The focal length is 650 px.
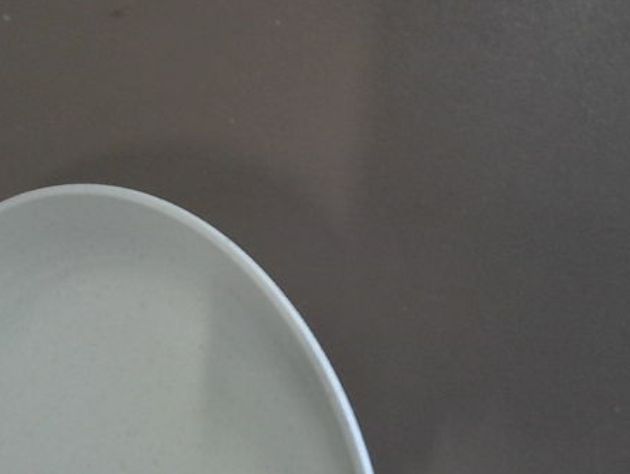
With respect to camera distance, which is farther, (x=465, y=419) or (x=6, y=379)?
(x=6, y=379)

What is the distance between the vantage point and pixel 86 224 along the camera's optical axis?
0.210m

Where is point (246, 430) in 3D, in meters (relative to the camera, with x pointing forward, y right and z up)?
(0.196, -0.020, -0.058)

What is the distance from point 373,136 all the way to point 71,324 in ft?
0.387

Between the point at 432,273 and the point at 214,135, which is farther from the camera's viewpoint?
the point at 214,135

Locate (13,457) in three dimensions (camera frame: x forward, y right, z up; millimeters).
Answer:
(225, -102, -75)

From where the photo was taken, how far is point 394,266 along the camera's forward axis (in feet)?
0.690

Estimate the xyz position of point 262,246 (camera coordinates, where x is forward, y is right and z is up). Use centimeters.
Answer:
(22.3, -1.8, -0.3)

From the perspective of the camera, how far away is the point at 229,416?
0.199m

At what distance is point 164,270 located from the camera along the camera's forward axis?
0.206m

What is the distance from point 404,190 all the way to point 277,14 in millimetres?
79

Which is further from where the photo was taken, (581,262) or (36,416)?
(36,416)

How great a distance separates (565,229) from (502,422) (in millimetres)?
62

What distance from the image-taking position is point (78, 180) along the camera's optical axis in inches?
9.65

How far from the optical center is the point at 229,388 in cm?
19.9

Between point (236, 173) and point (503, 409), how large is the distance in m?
0.117

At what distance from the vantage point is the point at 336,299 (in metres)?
0.213

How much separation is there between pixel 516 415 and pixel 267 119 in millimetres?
126

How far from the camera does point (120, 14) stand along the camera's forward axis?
247 millimetres

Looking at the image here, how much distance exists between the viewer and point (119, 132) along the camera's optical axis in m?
0.243
